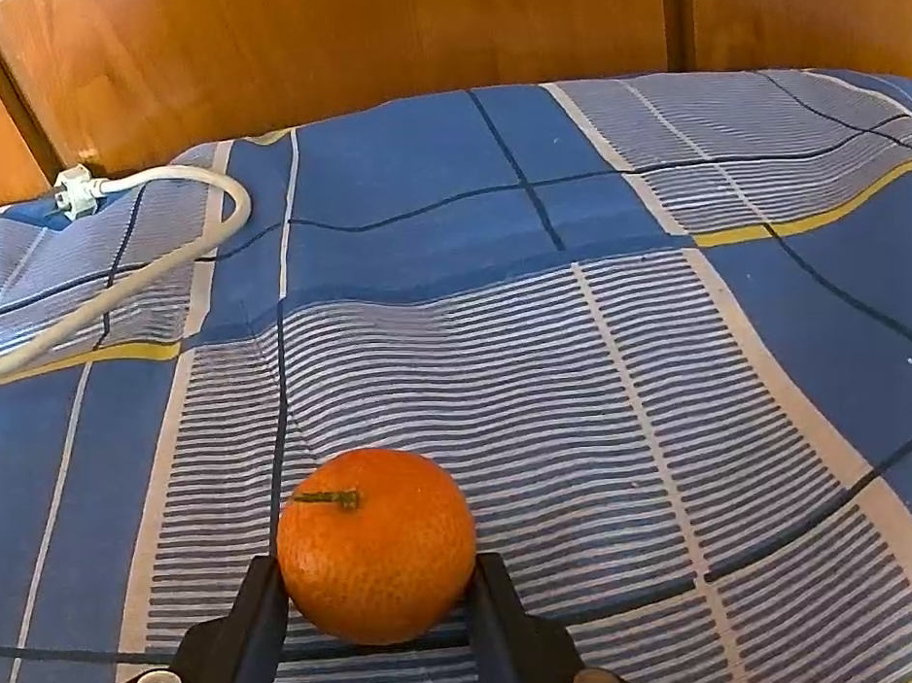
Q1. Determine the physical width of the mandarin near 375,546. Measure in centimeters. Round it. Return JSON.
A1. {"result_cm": 4}

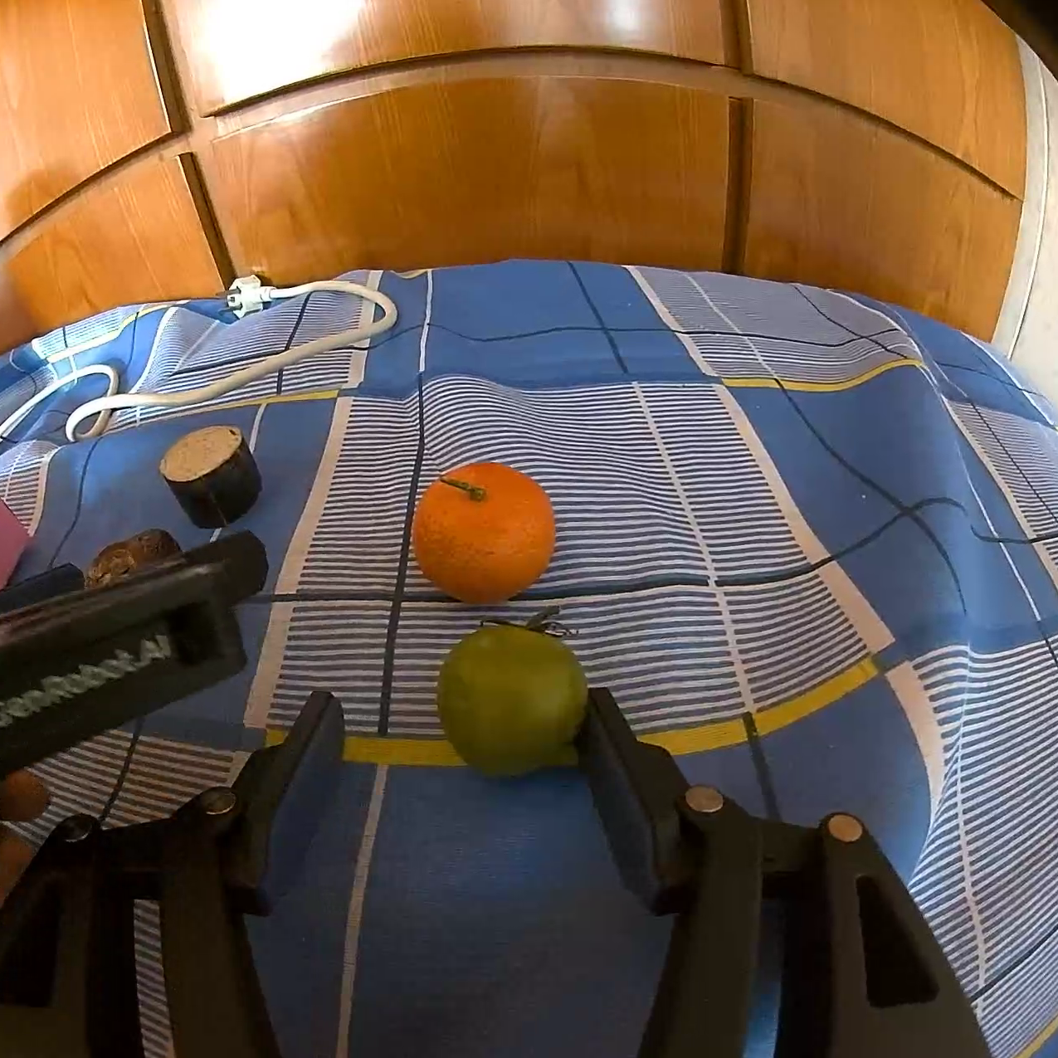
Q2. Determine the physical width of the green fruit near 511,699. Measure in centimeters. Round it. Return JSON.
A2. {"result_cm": 3}

